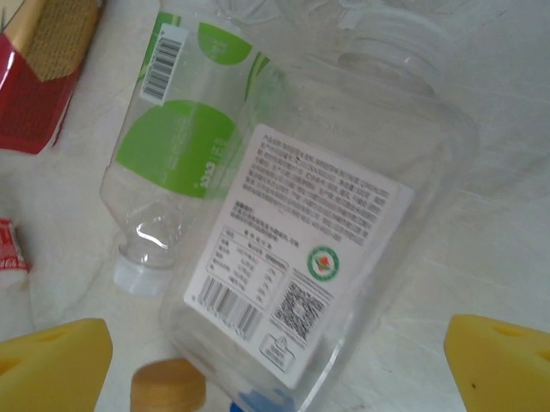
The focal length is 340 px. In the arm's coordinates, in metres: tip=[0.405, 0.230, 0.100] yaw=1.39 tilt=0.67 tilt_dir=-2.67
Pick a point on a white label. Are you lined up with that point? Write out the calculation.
White label: at (318, 232)
Going straight down, the gripper lands at: (315, 307)
Offset right in the picture ≈ 0.001 m
Offset up in the picture ≈ 0.028 m
Picture right, in the arm's axes = (cos(yaw), sin(yaw)) = (cos(1.39), sin(1.39)) = (0.180, 0.984)
Picture up, in the arm's axes = (-sin(yaw), cos(yaw)) = (-0.984, 0.180)
Move = offset right × picture right + offset up × picture up = 0.001 × (0.180, 0.984) + 0.028 × (-0.984, 0.180) = (-0.027, 0.006) m
Goal = tip + move = (0.405, 0.230) + (-0.027, 0.006) = (0.378, 0.236) m
Distance to move = √((-0.027)² + 0.006²) = 0.028 m
Lined up (within 0.02 m)? 0.028 ≥ 0.02, so no
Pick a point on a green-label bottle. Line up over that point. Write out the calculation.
Green-label bottle: at (185, 146)
Going straight down, the gripper lands at: (315, 307)
Offset right in the picture ≈ -0.058 m
Offset up in the picture ≈ 0.066 m
Picture right, in the arm's axes = (cos(yaw), sin(yaw)) = (cos(1.39), sin(1.39)) = (0.180, 0.984)
Picture up, in the arm's axes = (-sin(yaw), cos(yaw)) = (-0.984, 0.180)
Move = offset right × picture right + offset up × picture up = -0.058 × (0.180, 0.984) + 0.066 × (-0.984, 0.180) = (-0.075, -0.045) m
Goal = tip + move = (0.405, 0.230) + (-0.075, -0.045) = (0.330, 0.185) m
Distance to move = √((-0.075)² + (-0.045)²) = 0.087 m
Lined up to begin with (within 0.02 m)? 0.087 ≥ 0.02, so no
